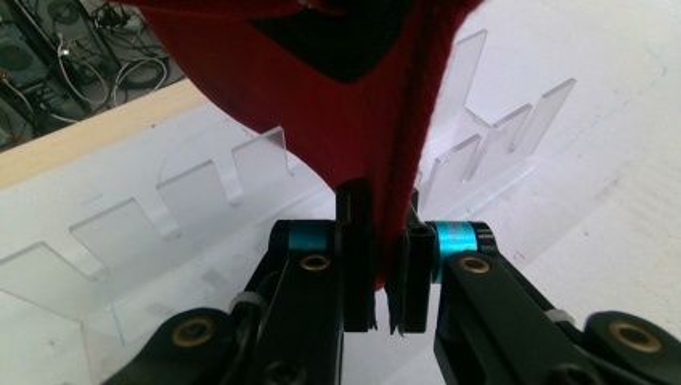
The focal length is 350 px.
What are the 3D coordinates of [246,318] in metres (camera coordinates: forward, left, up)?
(0.065, 0.018, -0.024)

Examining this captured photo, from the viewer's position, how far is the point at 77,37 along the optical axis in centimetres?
124.6

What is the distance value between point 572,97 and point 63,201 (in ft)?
1.30

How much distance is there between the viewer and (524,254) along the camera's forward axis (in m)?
0.21

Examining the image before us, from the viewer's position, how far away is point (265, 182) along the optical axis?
0.667 feet

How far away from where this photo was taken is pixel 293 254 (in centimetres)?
8.3

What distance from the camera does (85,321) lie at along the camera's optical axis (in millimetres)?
193

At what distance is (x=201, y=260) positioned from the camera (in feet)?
0.69

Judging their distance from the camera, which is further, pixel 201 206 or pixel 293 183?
pixel 293 183

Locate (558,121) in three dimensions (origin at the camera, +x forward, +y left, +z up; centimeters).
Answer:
(27.0, -16.9, 5.6)

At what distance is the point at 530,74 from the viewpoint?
0.30 meters

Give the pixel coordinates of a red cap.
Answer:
(322, 97)

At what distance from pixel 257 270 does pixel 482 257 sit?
0.05 metres

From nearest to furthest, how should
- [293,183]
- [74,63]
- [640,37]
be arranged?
[293,183] → [640,37] → [74,63]

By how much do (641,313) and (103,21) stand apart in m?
1.99

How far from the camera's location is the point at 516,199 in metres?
0.23

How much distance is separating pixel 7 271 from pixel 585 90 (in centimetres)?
39.1

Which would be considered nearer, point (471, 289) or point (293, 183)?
point (471, 289)
